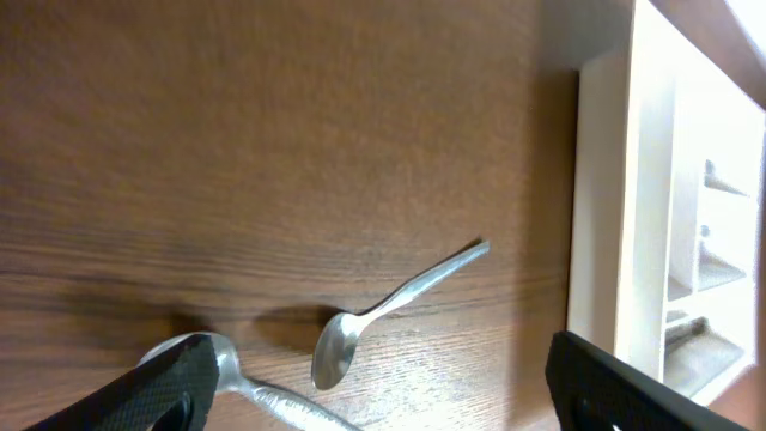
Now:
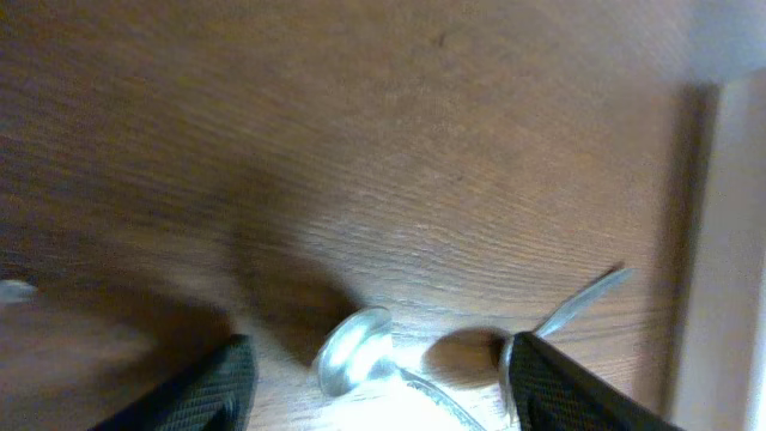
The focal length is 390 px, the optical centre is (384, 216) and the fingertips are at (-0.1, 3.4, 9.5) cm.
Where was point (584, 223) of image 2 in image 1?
[425, 206]
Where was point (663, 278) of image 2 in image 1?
[542, 250]
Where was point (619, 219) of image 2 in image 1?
[470, 201]
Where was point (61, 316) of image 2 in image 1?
out of view
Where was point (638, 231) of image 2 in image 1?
[496, 211]
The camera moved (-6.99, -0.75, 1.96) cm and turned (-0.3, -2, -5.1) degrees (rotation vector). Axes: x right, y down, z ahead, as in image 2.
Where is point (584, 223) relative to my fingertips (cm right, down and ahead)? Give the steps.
Same point in image 1: (425, 206)
Lens distortion: small
Without the rotation = (425, 206) rotated by (0.3, 2, 5.1) degrees = (440, 208)
Parallax in x = 440 - 584 = -144 px
Pixels from centre = 440 - 384 = 56 px
Depth = (focal length · move right - pixels from centre · move ahead) / parallax = (390 · (-6.99) - 56 · 1.96) / (-144) = (-2726.1 - 109.76) / (-144) = -2835.86 / (-144) = 19.7 cm
Right of the camera = (x - centre x) · depth / focal length = (584 - 384) · 19.7 / 390 = 10.1 cm
Down from the camera = (y - centre y) · depth / focal length = (223 - 216) · 19.7 / 390 = 0.4 cm
Offset = (right, down, depth) - fingertips = (10.1, 0.4, 19.7) - (-0.1, 3.4, 9.5) = (10.2, -3.0, 10.2) cm
Would the fingertips close on that exact spot? no
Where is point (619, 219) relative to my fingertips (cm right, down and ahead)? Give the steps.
Same point in image 1: (470, 201)
Lens distortion: small
Without the rotation = (470, 201) rotated by (0.3, 2, 5.1) degrees = (485, 207)
Parallax in x = 485 - 619 = -134 px
Pixels from centre = 485 - 384 = 101 px
Depth = (focal length · move right - pixels from centre · move ahead) / parallax = (390 · (-6.99) - 101 · 1.96) / (-134) = (-2726.1 - 197.96) / (-134) = -2924.06 / (-134) = 21.8 cm
Right of the camera = (x - centre x) · depth / focal length = (619 - 384) · 21.8 / 390 = 13.1 cm
Down from the camera = (y - centre y) · depth / focal length = (219 - 216) · 21.8 / 390 = 0.2 cm
Offset = (right, down, depth) - fingertips = (13.1, 0.2, 21.8) - (-0.1, 3.4, 9.5) = (13.2, -3.2, 12.3) cm
Would the fingertips close on that exact spot? no
